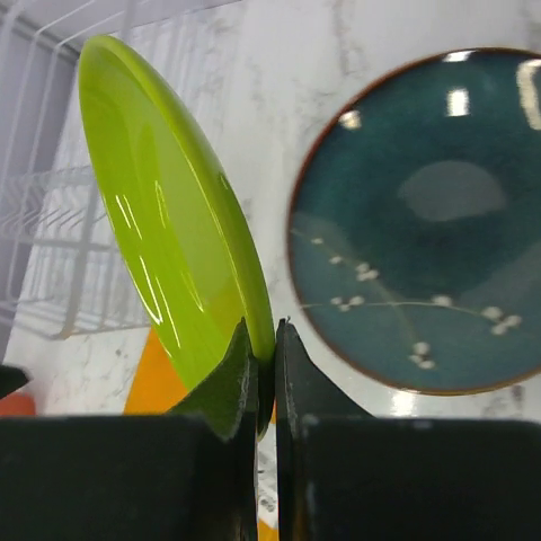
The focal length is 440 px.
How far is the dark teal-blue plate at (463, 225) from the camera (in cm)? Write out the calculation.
Actual size ~ 20.9 cm
Edges: (463, 51), (463, 392)
Apparent size = 392 - 51 = 341 px
Depth = focal length * actual size / apparent size = 440 * 20.9 / 341 = 27.0 cm
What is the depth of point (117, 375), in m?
0.51
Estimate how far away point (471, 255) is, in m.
0.28
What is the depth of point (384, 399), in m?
0.32
